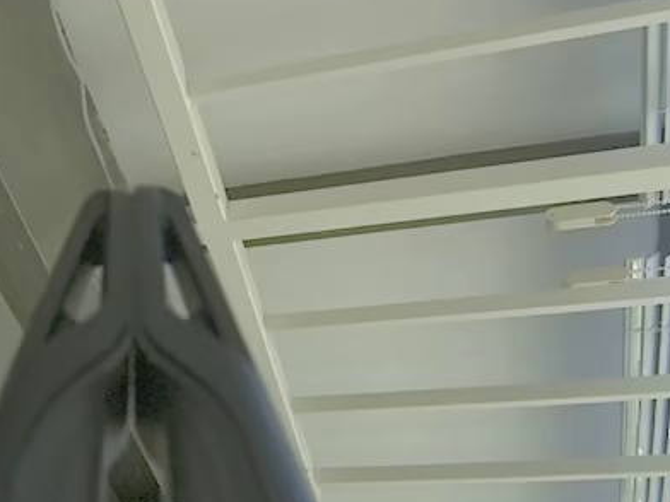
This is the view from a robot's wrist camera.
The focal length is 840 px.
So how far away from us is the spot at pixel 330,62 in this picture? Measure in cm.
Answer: 95cm
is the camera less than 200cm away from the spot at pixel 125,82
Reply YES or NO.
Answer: YES
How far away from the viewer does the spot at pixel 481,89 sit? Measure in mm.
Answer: 1194mm
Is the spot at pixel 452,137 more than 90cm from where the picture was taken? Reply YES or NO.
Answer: YES
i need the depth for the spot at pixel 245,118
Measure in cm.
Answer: 122cm
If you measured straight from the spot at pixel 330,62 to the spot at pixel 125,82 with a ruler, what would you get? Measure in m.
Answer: 0.38m
